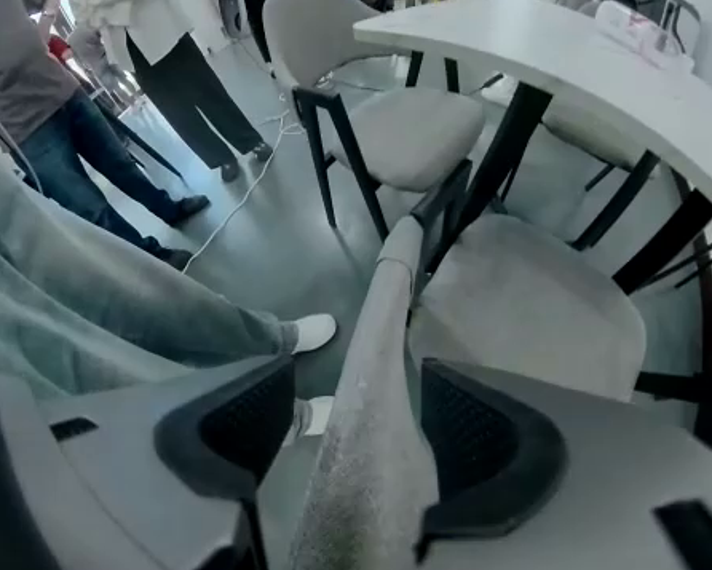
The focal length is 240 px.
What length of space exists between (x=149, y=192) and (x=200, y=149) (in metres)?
0.352

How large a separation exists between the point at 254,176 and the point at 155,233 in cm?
71.7

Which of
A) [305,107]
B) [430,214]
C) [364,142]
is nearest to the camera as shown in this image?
[430,214]

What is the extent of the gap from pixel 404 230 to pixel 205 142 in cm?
129.7

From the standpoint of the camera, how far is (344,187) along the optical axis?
3.349 feet

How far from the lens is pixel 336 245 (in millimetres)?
931

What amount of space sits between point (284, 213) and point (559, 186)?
1286 mm

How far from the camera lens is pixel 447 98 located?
530 millimetres

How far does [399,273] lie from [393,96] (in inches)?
26.00

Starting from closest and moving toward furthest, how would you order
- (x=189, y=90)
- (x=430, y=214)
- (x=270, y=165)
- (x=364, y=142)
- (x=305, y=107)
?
(x=430, y=214)
(x=305, y=107)
(x=364, y=142)
(x=189, y=90)
(x=270, y=165)

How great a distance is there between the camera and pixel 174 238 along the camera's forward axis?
1114 mm

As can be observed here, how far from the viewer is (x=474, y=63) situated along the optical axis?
0.476 ft

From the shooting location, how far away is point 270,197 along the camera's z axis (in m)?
1.075

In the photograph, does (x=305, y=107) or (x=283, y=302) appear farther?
(x=283, y=302)

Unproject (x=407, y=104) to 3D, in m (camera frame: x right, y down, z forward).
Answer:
(0.148, -0.499, 0.545)

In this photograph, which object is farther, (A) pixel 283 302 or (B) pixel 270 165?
(B) pixel 270 165

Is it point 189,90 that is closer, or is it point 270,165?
point 189,90

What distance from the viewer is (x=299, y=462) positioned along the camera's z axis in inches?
27.74

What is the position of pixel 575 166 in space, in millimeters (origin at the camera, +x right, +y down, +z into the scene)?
(1116, -545, 856)

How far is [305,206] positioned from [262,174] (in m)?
0.381

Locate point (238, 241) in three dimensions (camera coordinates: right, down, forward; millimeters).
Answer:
(-538, -185, 1019)

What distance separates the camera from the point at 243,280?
95.0 centimetres

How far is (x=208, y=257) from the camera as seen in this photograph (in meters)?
1.023
